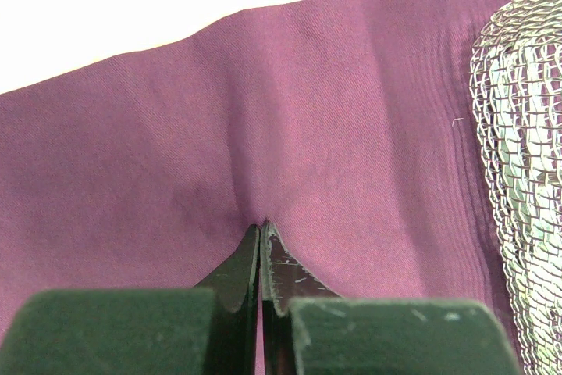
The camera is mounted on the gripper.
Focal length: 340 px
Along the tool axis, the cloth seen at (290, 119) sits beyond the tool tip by 30 millimeters.
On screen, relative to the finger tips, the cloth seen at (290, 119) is higher.
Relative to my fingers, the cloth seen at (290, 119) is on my right.
